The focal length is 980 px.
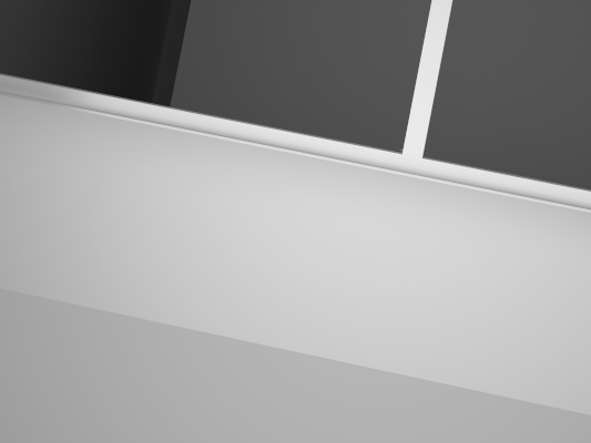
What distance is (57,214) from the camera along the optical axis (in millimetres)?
4400

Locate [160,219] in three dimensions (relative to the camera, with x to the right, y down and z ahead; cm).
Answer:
(-58, -1, 433)

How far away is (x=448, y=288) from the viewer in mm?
4171

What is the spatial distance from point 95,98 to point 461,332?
180 centimetres

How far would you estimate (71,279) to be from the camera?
14.5 ft

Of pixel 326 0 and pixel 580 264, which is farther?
pixel 326 0

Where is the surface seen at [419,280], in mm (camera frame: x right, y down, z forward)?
(526, 250, 4187)

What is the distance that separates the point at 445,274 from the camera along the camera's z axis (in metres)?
4.17

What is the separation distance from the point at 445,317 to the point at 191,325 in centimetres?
109

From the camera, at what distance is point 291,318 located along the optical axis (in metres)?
4.29

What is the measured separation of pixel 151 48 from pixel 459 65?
5.43 meters

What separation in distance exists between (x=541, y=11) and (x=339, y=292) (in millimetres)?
5794

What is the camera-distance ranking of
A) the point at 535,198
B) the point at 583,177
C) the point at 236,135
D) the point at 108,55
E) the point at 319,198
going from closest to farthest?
the point at 535,198, the point at 236,135, the point at 319,198, the point at 583,177, the point at 108,55

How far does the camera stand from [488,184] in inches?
149

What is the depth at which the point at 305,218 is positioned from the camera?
4230 millimetres

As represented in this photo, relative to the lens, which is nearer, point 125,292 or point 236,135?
point 236,135

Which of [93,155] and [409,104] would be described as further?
[409,104]

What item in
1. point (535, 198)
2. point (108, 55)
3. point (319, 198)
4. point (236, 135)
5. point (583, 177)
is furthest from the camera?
point (108, 55)

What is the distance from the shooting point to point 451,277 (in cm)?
416

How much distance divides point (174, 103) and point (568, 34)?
392 centimetres

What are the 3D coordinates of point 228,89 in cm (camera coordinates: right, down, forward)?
(-66, -130, 966)

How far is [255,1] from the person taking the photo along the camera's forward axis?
9.52 m

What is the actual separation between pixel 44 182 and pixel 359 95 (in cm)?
545
